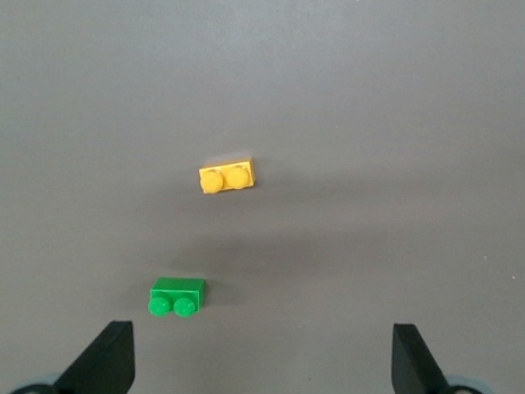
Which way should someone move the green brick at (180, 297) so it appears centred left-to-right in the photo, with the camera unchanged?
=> right
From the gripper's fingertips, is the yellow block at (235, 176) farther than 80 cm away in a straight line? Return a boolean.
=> false
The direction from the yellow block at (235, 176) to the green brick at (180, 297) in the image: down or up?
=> down
